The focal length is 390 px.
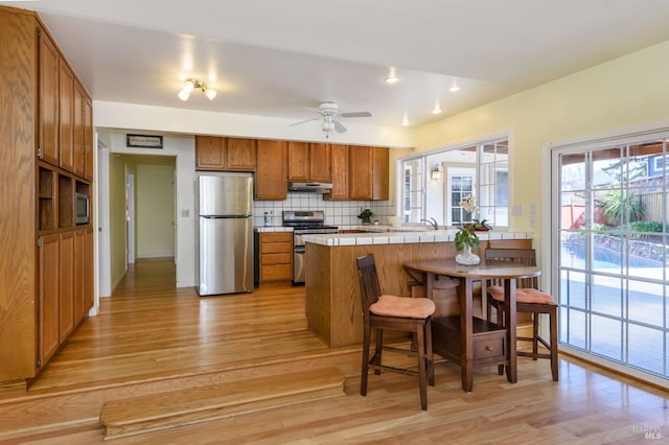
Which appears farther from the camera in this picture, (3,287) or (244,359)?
(244,359)

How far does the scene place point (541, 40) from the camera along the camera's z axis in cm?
256

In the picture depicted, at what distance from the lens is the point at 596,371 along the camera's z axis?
2.94 metres

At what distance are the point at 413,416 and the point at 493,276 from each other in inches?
39.3

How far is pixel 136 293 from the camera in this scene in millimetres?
4914

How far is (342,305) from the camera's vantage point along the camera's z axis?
119 inches

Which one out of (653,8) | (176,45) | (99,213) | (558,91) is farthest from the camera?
(99,213)

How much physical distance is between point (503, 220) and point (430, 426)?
2.54 m

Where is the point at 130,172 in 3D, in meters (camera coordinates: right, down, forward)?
(-4.22, -1.03, 8.07)

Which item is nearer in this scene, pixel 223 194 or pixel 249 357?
pixel 249 357

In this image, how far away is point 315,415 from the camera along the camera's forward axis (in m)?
2.37

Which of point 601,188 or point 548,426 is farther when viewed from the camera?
point 601,188

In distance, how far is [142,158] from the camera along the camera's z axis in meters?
6.11

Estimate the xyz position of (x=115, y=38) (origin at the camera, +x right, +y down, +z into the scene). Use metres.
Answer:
(-1.42, -1.20, 2.53)

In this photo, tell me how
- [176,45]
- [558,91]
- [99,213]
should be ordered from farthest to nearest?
[99,213] > [558,91] > [176,45]

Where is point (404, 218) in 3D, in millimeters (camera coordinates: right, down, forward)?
(1029, -54, 5777)

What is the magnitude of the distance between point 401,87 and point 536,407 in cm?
272

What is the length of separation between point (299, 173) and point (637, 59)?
159 inches

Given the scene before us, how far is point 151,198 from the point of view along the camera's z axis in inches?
347

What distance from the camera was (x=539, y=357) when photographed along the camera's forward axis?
2.84 m

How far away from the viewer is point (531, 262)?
3.27 meters

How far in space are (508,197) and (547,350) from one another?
57.5 inches

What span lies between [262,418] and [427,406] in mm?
1004
